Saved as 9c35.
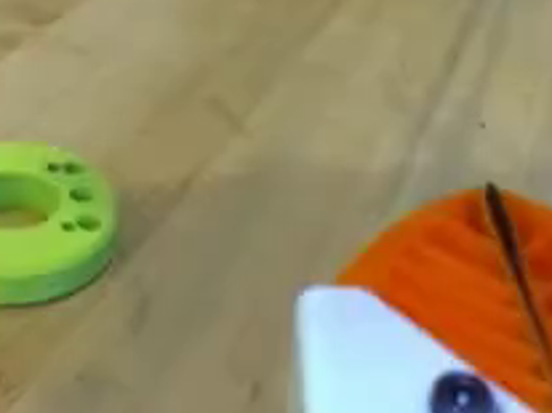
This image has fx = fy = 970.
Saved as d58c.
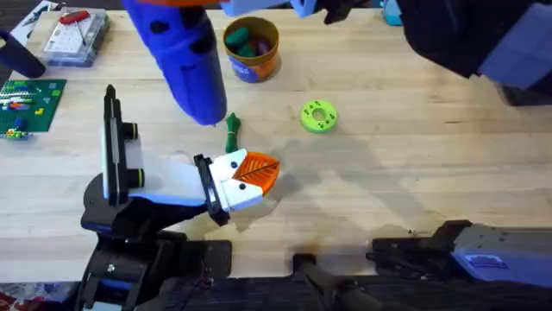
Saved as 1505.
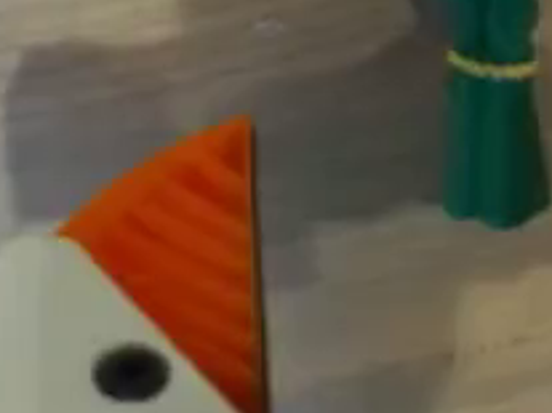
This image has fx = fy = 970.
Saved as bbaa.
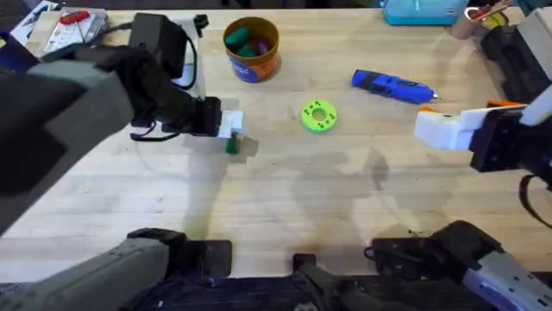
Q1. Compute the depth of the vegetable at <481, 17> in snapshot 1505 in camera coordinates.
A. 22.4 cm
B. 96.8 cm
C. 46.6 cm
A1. A

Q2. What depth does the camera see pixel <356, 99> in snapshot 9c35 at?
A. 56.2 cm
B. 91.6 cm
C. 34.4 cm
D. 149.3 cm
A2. A

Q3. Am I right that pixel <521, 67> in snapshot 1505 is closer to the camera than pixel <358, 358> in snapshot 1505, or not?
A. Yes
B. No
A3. A

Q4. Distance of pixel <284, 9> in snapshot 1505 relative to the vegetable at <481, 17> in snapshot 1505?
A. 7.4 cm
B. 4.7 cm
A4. B

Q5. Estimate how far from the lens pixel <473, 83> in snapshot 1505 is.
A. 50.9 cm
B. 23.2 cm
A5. B

